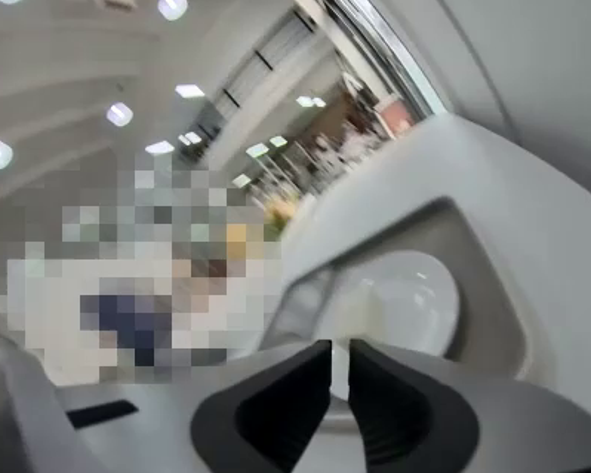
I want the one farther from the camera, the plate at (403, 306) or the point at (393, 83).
point at (393, 83)
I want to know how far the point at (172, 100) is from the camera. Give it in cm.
479.6
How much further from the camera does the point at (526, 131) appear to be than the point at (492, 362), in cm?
20.5
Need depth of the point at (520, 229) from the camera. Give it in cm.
14.1
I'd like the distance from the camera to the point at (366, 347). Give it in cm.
8.9
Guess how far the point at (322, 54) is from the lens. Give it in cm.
389.6
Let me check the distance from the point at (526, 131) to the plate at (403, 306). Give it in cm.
51.0
